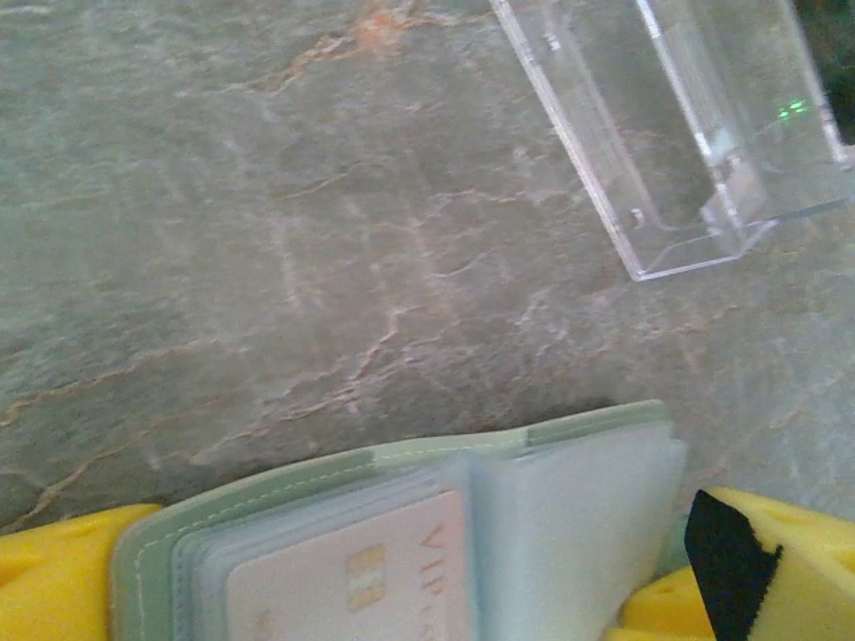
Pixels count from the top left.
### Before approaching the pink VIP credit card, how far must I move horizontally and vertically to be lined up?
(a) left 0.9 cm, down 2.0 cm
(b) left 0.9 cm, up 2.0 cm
(a)

